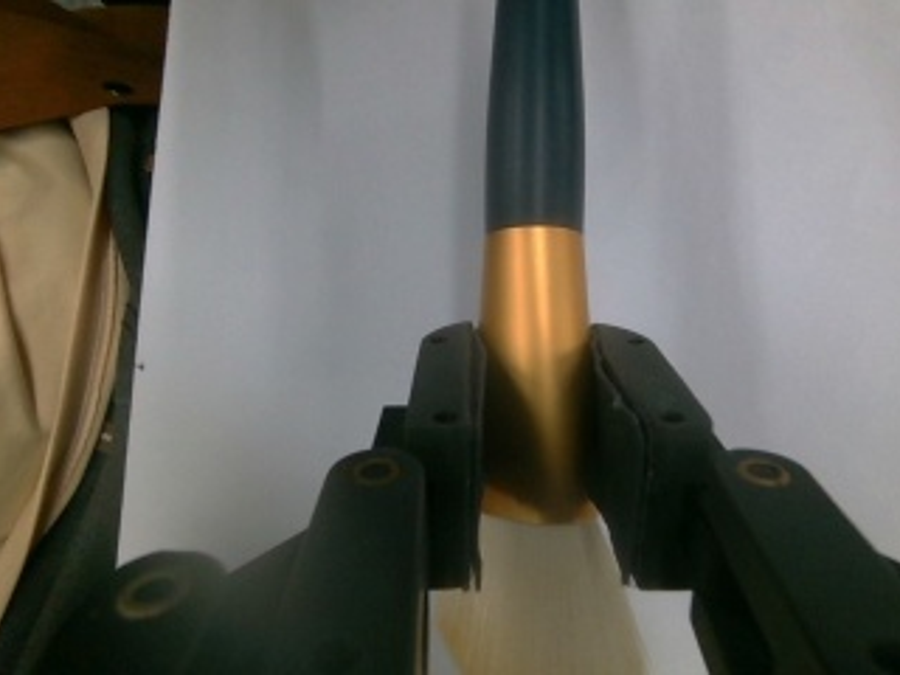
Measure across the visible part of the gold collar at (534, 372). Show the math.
Actual span ≈ 4.1 cm
Opposite edges: (533, 226), (537, 521)
Span in pixels = √((537 − 533)² + (521 − 226)²) = 295 px
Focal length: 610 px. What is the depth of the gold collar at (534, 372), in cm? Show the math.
Depth = focal length × actual span / span in pixels = 610 × 4.1 / 295 = 8.5 cm
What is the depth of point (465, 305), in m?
0.17
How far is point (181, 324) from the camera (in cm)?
18.2
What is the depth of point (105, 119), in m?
0.31
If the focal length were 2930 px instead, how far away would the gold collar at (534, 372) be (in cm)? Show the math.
Depth = focal length × actual span / span in pixels = 2930 × 4.1 / 295 = 40.7 cm
